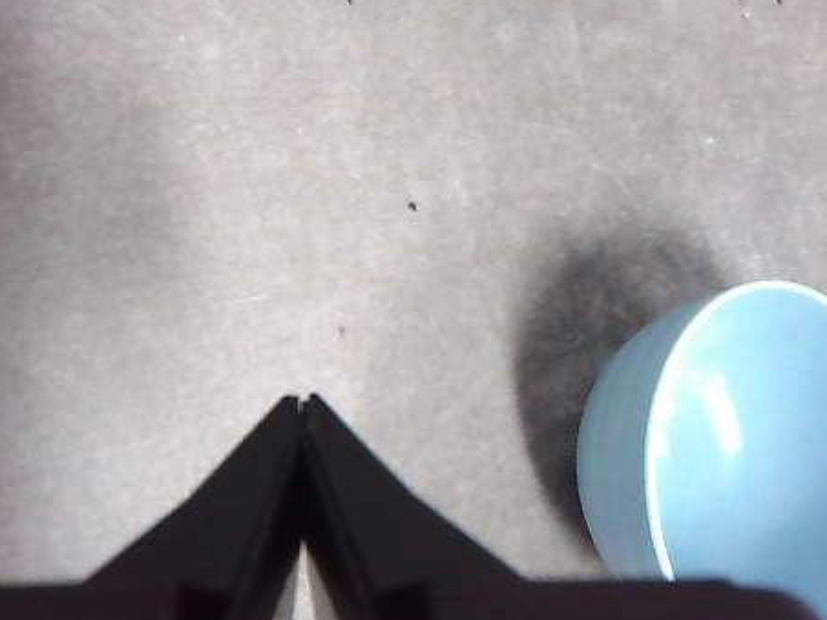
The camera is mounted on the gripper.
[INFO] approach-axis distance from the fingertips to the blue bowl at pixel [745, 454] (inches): 6.5
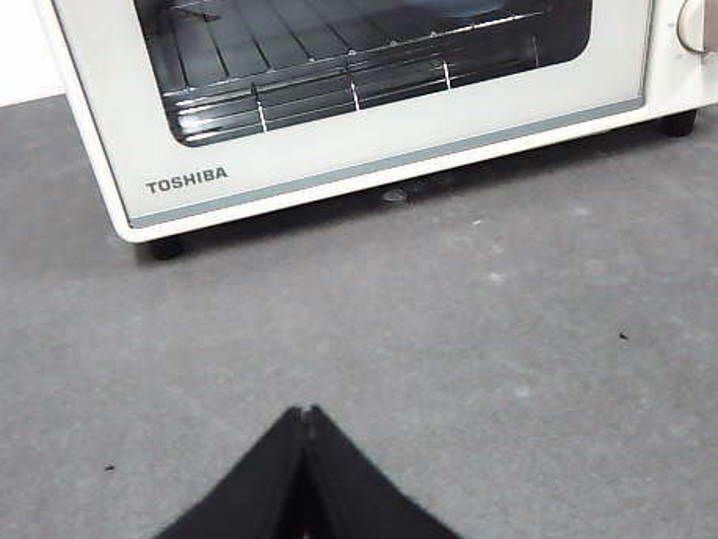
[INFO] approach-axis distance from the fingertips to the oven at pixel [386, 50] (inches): 10.4
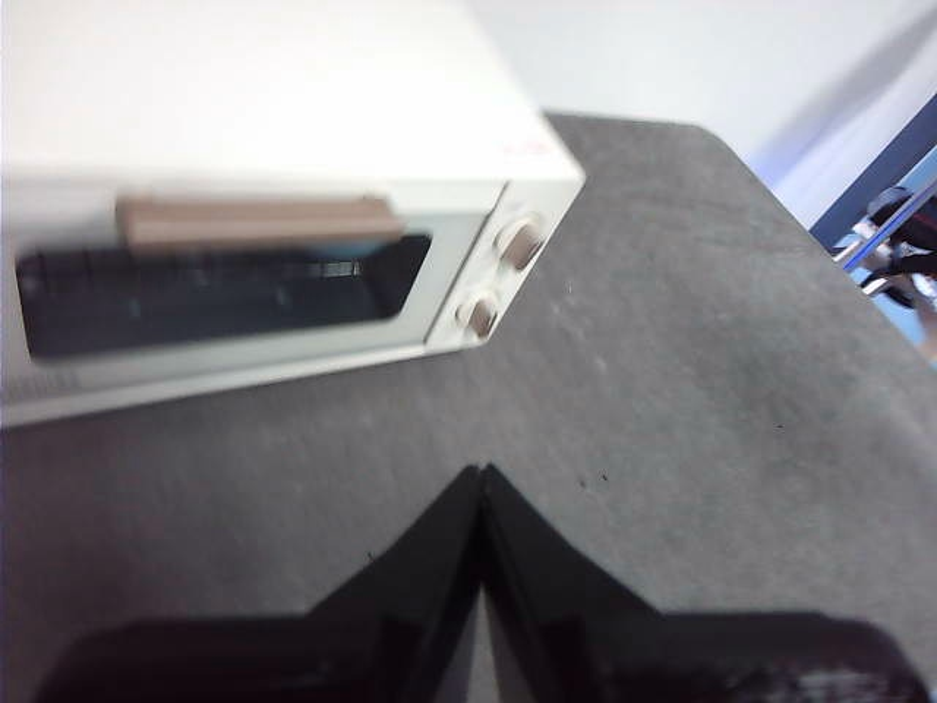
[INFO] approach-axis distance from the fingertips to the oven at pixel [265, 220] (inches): 8.6
